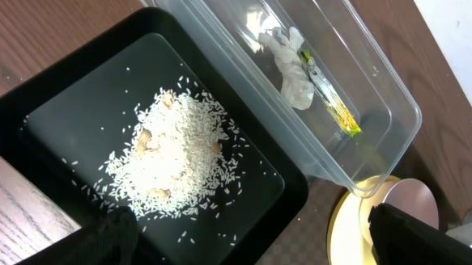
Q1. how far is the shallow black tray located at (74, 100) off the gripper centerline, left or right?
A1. left by 17.4 cm

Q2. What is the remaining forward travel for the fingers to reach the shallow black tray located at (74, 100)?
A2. 17.1 cm

